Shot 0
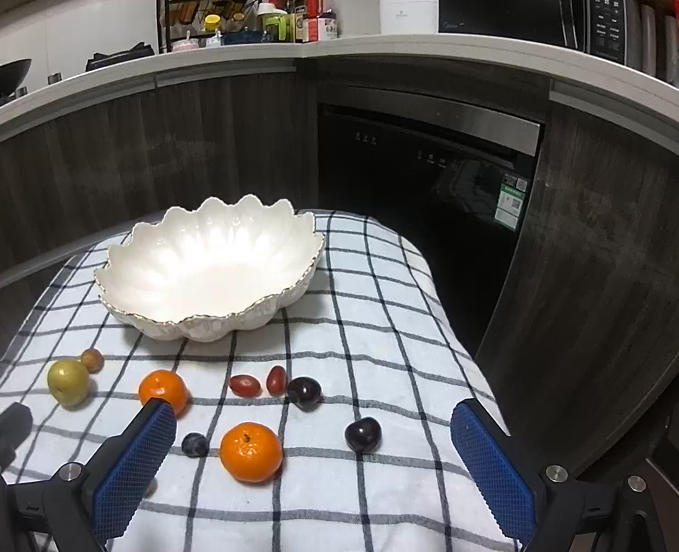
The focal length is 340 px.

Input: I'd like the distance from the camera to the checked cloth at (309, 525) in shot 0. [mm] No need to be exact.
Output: 184 millimetres
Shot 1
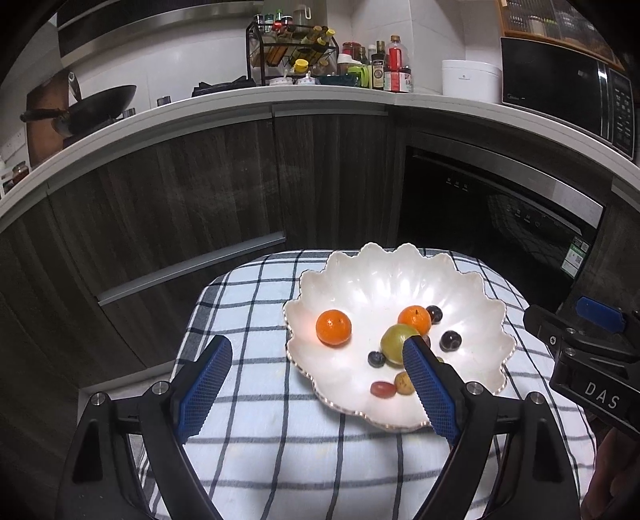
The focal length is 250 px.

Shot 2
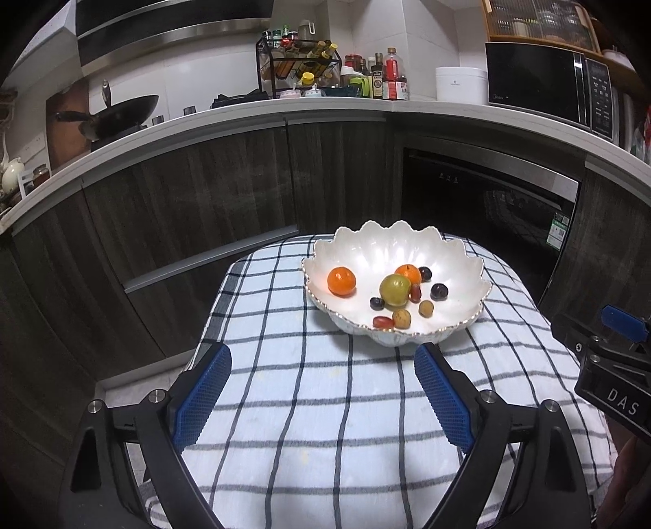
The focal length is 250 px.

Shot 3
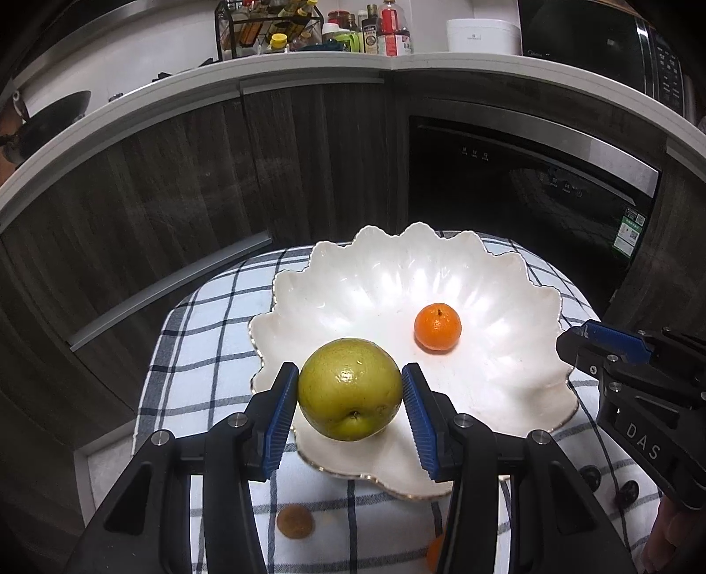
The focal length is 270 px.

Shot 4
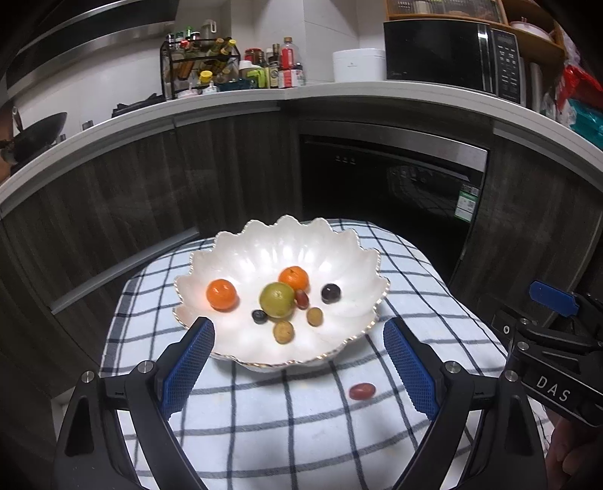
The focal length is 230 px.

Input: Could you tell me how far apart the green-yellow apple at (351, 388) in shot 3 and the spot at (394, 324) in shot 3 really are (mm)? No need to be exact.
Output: 193 millimetres
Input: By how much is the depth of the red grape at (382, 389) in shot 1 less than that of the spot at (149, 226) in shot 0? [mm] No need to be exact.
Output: 201 millimetres
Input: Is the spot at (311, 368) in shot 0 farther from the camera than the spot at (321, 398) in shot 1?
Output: yes
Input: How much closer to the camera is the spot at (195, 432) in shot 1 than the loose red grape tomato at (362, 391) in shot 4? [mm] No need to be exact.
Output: 143 millimetres
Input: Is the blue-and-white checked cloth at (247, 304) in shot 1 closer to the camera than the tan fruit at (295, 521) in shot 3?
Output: no
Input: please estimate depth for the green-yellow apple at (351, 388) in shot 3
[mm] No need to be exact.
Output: 100 millimetres
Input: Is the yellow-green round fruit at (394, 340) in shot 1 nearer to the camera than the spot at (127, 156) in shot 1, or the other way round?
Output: the yellow-green round fruit at (394, 340) in shot 1
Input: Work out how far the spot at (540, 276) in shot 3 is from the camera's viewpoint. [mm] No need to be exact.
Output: 320 millimetres
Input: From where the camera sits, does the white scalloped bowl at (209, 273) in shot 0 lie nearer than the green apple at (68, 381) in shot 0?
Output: no
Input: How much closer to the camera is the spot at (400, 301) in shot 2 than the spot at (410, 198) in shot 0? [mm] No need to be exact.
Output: 318 millimetres
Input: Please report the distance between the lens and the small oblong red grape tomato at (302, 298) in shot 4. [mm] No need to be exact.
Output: 310 millimetres
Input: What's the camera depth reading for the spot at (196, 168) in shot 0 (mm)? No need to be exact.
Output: 752 millimetres
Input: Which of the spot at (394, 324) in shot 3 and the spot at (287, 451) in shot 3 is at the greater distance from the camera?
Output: the spot at (394, 324) in shot 3
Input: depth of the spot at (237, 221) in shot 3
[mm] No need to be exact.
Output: 528 millimetres
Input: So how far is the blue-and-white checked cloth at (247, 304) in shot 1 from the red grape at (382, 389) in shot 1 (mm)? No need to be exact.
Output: 239 millimetres
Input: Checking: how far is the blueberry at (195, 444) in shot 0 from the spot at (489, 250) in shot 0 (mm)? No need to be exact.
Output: 517 millimetres
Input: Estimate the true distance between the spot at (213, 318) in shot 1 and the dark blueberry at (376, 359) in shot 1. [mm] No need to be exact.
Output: 245 millimetres
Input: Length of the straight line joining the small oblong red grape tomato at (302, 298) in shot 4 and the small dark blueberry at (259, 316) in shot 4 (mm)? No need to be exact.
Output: 62 millimetres
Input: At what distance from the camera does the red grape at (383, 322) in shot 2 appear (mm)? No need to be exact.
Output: 324 millimetres
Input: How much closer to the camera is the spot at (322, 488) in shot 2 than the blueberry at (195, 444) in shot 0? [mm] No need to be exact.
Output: 52 millimetres
